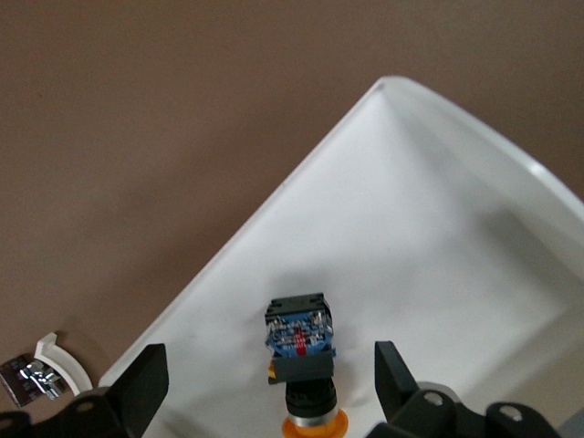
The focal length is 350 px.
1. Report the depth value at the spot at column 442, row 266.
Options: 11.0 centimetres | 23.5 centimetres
23.5 centimetres
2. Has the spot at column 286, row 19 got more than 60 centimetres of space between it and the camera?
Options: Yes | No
No
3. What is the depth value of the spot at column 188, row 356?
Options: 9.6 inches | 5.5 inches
9.6 inches
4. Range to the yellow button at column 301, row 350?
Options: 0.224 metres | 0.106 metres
0.224 metres
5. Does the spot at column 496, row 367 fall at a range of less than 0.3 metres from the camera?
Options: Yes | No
Yes
